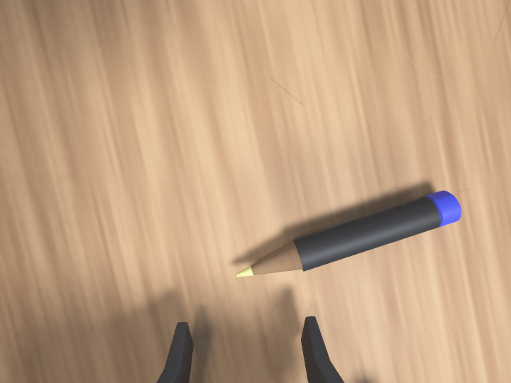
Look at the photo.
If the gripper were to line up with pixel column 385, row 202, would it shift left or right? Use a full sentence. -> Relative to the end effector, pixel column 385, row 202 falls on the right.
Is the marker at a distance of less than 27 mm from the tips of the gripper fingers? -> nope
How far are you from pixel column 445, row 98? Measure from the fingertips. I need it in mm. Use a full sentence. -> The distance separating pixel column 445, row 98 from the fingertips is 133 mm.
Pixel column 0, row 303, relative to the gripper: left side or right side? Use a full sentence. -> In this image, pixel column 0, row 303 sits on the gripper's left.
